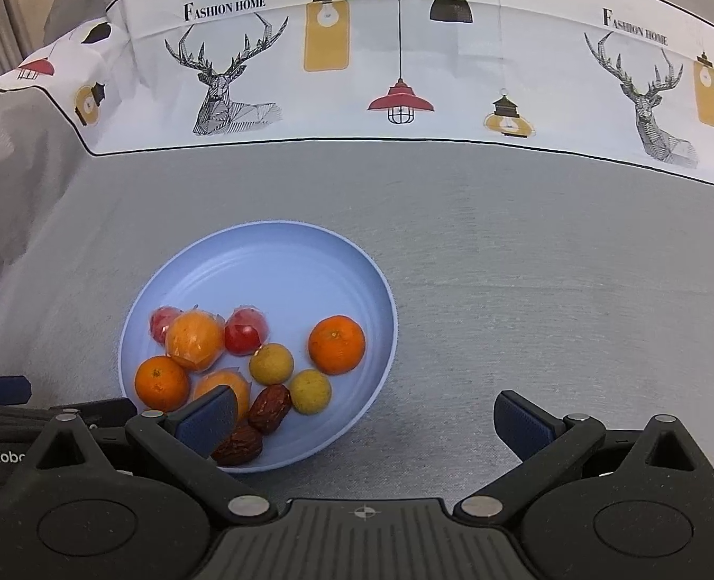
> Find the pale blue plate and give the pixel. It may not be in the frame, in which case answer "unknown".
column 285, row 267
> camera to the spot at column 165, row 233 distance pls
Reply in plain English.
The estimated depth of the spot at column 165, row 233 from the camera is 0.349 meters.
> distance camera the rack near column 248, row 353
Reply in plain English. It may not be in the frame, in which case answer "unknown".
unknown
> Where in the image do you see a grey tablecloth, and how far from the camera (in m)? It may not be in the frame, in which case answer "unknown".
column 555, row 315, 0.272 meters
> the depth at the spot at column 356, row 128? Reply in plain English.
Relative to the camera, the spot at column 356, row 128 sits at a depth of 0.440 meters.
